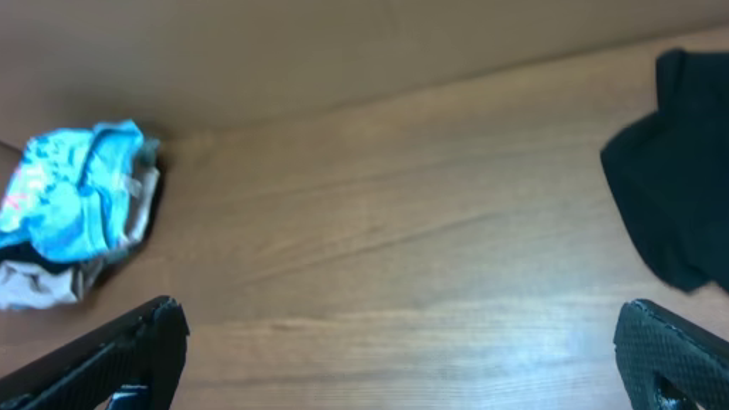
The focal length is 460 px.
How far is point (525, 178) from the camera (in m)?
0.645
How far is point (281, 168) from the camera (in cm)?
79.0
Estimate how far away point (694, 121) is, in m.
0.608
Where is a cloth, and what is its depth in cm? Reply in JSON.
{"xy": [65, 205], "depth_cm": 70.6}
